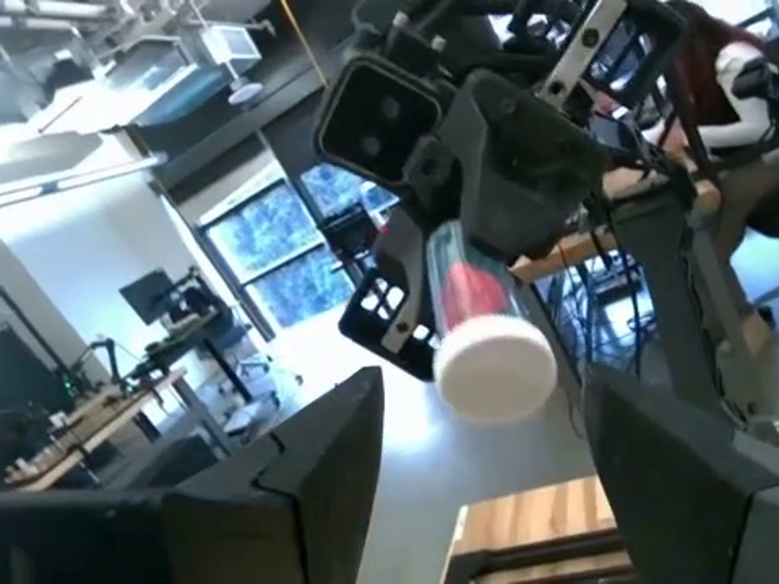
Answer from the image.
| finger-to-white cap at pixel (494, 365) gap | 0.6 cm |
